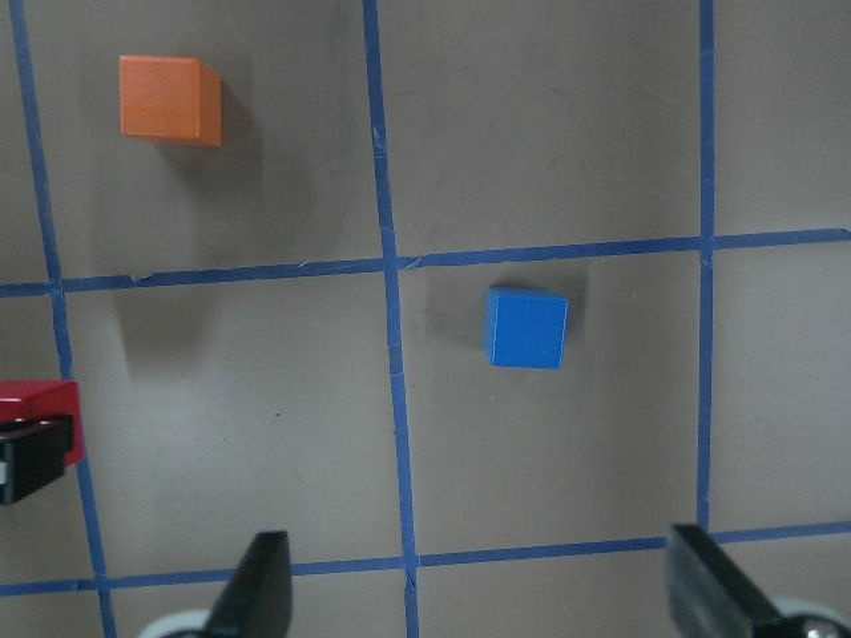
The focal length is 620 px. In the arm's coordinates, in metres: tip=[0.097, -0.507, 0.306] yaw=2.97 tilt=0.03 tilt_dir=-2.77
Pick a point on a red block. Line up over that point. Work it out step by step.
Red block: at (24, 399)
Spot straight below the gripper: (433, 357)
Offset right in the image ~ -0.231 m
Offset up in the image ~ 0.002 m
Image right, in the arm's axes = (cos(yaw), sin(yaw)) = (cos(2.97), sin(2.97)) = (-0.985, 0.171)
Image up, in the arm's axes = (-sin(yaw), cos(yaw)) = (-0.171, -0.985)
Move = offset right * image right + offset up * image up = -0.231 * (-0.985, 0.171) + 0.002 * (-0.171, -0.985) = (0.227, -0.041) m
Goal = tip + move = (0.097, -0.507) + (0.227, -0.041) = (0.324, -0.548) m
Length of the move = sqrt(0.227**2 + (-0.041)**2) = 0.231 m
Lined up to begin with (within 0.02 m)? 0.231 >= 0.02, so no
